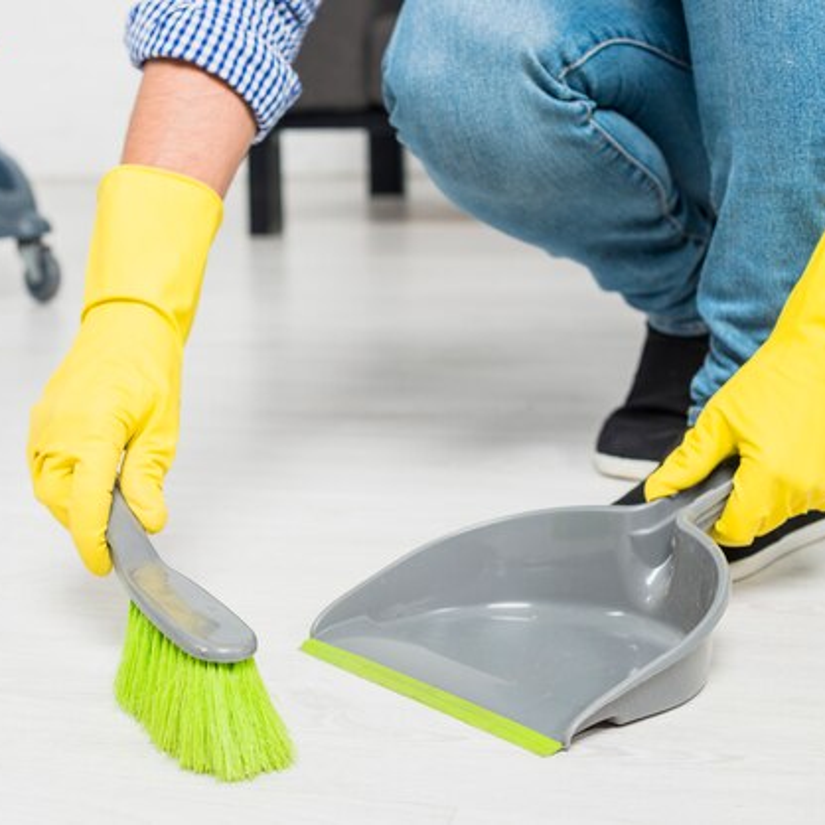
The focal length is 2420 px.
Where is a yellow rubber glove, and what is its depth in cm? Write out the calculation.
Pixel: (123, 356)
Opposite edges: (83, 561), (166, 174)
Size in the image = √((166 - 83)² + (561 - 174)²) = 396 px
Physical size ≈ 24.8 cm
Distance from the camera = focal length × physical size / size in the image = 2420 × 24.8 / 396 = 151.6 cm
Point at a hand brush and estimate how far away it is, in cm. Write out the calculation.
Pixel: (190, 666)
Opposite edges: (115, 490), (249, 778)
Size in the image = √((249 - 115)² + (778 - 490)²) = 318 px
Physical size ≈ 17.5 cm
Distance from the camera = focal length × physical size / size in the image = 2420 × 17.5 / 318 = 133.2 cm
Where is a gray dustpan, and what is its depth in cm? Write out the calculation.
Pixel: (543, 618)
Opposite edges: (306, 650), (729, 583)
Size in the image = √((729 - 306)² + (650 - 583)²) = 428 px
Physical size ≈ 26.3 cm
Distance from the camera = focal length × physical size / size in the image = 2420 × 26.3 / 428 = 148.7 cm
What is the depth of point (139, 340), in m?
1.52
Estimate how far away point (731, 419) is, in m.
1.50
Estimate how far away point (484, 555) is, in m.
1.52
